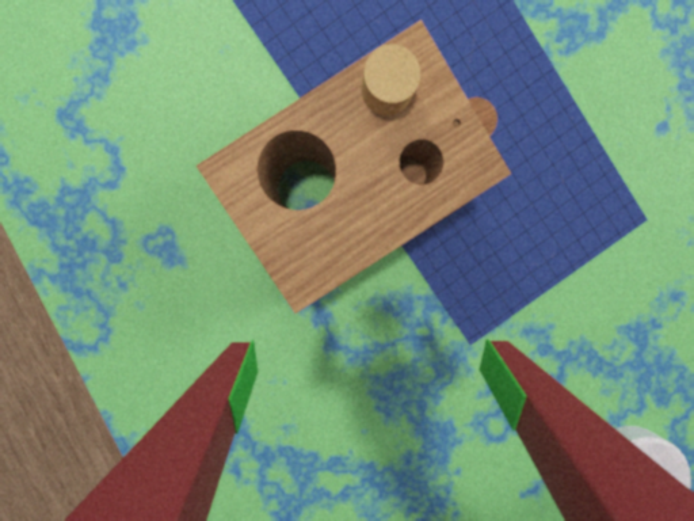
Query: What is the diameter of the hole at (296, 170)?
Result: Approximately 2 inches
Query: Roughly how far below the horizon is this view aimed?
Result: Approximately 86°
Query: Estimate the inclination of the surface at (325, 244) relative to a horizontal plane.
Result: Approximately 0°
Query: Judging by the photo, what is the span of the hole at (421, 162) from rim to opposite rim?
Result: Approximately 1 inch
